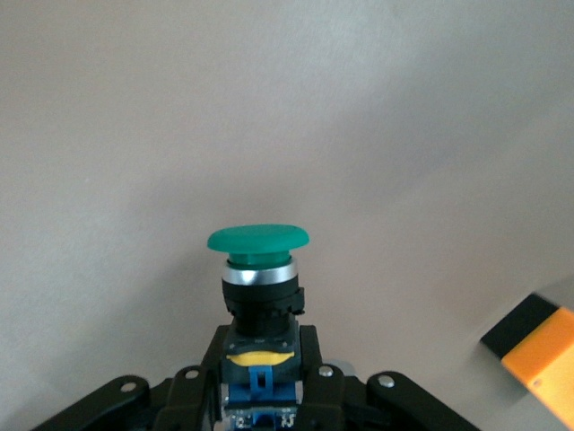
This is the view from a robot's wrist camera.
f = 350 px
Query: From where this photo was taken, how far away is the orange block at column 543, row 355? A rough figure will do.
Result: ~29 centimeters
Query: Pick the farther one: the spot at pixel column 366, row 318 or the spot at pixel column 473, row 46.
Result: the spot at pixel column 366, row 318
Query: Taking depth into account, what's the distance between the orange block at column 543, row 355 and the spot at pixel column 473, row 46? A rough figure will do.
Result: ~26 centimeters
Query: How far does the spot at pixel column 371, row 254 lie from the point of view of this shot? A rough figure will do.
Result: ~31 centimeters
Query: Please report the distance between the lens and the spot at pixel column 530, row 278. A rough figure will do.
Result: ~33 centimeters
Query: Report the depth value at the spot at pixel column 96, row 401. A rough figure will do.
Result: ~10 centimeters
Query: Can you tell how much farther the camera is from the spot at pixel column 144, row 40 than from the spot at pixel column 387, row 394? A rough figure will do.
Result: ~16 centimeters
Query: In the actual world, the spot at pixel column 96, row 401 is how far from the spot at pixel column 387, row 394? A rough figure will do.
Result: ~9 centimeters
